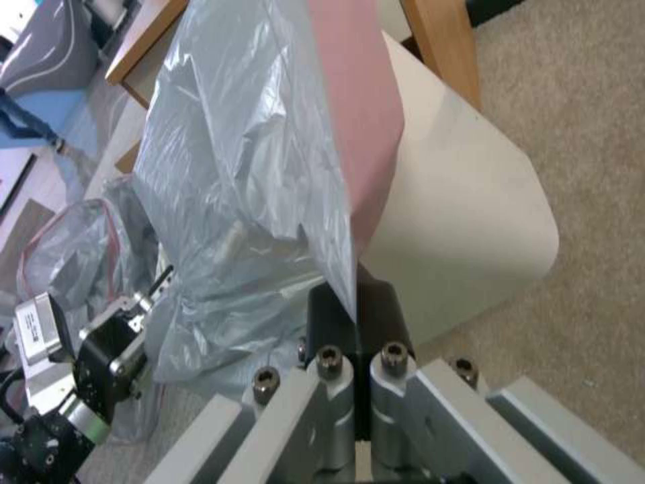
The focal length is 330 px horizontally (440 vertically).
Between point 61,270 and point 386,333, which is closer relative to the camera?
point 386,333

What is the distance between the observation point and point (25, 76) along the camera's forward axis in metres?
3.800

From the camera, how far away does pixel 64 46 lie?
155.67 inches

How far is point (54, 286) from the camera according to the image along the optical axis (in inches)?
34.96

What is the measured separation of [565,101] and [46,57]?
5207 mm

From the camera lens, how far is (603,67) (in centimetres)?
51.7

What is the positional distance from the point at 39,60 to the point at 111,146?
7.490 feet

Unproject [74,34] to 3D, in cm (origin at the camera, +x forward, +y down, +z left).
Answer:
(403.2, -195.4, 312.0)

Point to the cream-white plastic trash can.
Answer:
(463,222)

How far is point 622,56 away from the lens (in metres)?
0.507

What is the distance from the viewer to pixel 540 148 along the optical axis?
52.8cm

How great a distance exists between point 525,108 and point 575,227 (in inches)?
7.65

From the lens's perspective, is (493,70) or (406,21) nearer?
(406,21)

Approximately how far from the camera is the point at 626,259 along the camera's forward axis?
1.361ft

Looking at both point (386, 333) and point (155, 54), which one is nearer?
point (386, 333)

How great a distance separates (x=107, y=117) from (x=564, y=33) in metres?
3.573

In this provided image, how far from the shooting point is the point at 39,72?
151.60 inches

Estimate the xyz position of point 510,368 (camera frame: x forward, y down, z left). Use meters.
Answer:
(0.439, 0.126, -0.251)
